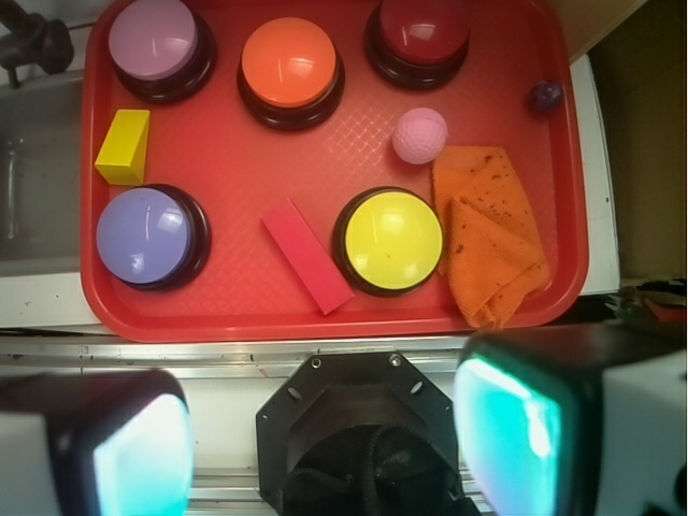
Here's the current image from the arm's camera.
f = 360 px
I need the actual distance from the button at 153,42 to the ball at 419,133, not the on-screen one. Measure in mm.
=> 210 millimetres.
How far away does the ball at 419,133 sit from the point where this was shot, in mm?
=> 254 millimetres.
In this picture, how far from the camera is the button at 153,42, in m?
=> 0.252 metres.
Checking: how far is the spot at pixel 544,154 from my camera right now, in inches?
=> 11.4 inches.
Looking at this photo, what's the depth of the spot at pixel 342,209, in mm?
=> 288 millimetres.
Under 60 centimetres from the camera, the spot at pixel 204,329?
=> Yep.
